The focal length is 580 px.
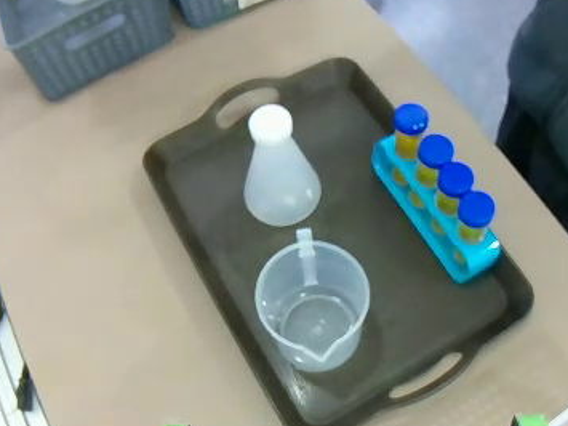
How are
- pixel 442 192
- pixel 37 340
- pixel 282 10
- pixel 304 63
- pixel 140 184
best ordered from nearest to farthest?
pixel 442 192
pixel 37 340
pixel 140 184
pixel 304 63
pixel 282 10

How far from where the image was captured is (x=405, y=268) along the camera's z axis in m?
0.601

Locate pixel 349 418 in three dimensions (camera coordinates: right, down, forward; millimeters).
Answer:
(61, 196, 529)

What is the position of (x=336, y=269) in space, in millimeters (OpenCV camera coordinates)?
(48, 51, 525)

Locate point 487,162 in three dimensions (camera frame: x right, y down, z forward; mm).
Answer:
(239, -63, 659)

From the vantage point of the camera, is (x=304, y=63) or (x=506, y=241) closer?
(x=506, y=241)

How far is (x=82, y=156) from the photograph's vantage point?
712 millimetres

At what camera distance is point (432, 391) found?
505mm

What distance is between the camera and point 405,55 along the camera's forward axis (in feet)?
2.440

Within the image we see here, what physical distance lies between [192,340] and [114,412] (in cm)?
11.3

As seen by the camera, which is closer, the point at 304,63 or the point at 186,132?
the point at 186,132

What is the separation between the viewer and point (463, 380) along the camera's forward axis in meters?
0.545

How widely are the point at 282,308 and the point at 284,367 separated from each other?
0.212ft

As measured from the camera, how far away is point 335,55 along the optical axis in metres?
0.752

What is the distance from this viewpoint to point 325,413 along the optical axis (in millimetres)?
540

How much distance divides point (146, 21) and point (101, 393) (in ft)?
1.525

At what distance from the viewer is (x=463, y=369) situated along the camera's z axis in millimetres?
515

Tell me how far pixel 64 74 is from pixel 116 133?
114 millimetres

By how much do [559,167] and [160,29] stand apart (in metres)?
0.568

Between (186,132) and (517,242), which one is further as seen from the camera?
(186,132)

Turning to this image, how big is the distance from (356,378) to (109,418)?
0.847 feet

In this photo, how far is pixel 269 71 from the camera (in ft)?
2.453

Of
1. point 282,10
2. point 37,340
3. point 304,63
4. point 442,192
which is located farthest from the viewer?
point 282,10
